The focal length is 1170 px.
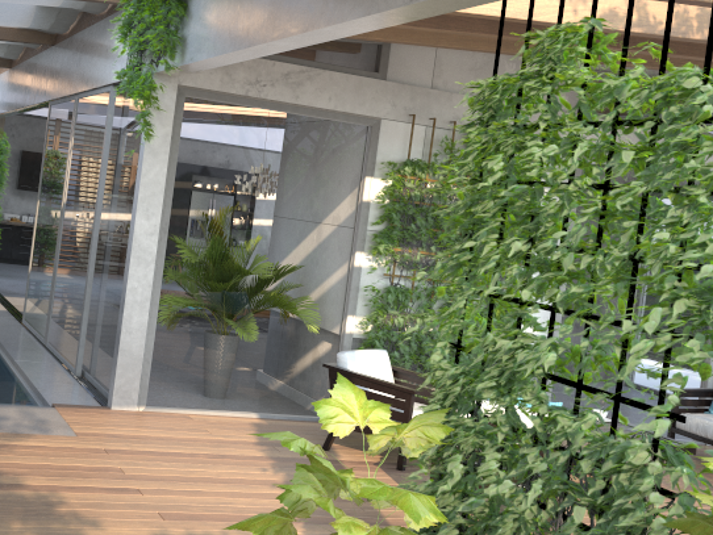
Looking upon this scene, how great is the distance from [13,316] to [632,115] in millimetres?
12313

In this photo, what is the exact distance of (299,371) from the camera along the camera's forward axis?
9.96 m

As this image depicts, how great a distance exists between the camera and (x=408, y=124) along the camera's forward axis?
399 inches

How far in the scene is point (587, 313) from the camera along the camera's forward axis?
3801 millimetres

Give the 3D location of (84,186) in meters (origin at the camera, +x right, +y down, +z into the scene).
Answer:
(-2.68, -0.80, 11.35)

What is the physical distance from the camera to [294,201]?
9.81 m

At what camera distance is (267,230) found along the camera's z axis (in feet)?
31.9

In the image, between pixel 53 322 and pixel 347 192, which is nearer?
pixel 347 192

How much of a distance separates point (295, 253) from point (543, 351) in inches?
242

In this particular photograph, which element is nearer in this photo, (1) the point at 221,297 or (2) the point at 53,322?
(1) the point at 221,297

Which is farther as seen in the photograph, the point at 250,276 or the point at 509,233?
the point at 250,276

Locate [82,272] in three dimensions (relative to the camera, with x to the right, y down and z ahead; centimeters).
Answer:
(-262, 5, 1101)

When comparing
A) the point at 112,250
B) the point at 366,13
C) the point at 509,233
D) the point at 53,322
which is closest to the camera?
the point at 509,233

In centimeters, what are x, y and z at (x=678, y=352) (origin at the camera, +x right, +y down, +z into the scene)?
(90, 24, 334)

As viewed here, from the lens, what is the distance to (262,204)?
31.8ft

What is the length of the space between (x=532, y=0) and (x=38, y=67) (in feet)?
39.1

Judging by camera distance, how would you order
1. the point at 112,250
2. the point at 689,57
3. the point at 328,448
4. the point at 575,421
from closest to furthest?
the point at 575,421 → the point at 328,448 → the point at 689,57 → the point at 112,250

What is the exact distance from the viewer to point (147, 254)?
9.28 metres

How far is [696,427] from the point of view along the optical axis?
34.8 feet

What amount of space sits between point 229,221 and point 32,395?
2290mm

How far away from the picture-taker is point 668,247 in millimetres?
3341

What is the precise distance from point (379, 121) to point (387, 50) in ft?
2.01

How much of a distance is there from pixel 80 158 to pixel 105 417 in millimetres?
3690
